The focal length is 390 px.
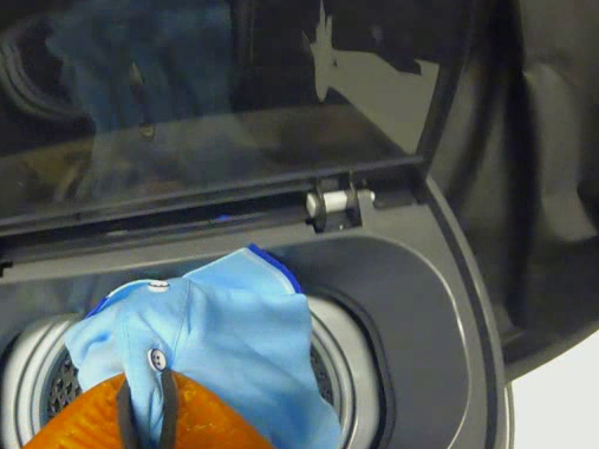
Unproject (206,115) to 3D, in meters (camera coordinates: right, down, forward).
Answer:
(-0.043, -0.062, 0.179)

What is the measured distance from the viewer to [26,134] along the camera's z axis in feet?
0.494

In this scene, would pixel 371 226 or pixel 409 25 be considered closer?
pixel 409 25

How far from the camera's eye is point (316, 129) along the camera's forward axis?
0.209 m

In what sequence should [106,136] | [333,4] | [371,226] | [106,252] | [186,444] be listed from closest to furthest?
[186,444] < [333,4] < [106,136] < [106,252] < [371,226]

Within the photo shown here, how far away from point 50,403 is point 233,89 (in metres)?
0.301

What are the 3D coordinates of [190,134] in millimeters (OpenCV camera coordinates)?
(-53, -53, 187)

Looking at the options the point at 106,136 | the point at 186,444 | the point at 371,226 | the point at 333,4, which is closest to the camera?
the point at 186,444

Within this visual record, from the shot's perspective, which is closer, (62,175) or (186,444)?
(186,444)

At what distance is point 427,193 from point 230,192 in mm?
141

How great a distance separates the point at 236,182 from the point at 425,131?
0.128 m

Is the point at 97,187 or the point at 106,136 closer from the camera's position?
the point at 106,136

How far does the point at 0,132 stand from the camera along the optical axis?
0.143 m

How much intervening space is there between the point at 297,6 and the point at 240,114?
69mm

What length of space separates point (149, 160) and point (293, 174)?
88mm

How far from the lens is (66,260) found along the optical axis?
221 mm

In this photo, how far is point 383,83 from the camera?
7.58 inches

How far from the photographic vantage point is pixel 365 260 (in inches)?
10.42

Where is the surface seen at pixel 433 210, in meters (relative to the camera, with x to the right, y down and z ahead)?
(0.097, -0.011, 0.267)

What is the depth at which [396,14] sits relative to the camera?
0.154 metres

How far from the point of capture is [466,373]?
20.4 cm

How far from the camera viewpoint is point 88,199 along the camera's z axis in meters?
0.205

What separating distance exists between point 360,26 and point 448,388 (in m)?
0.229
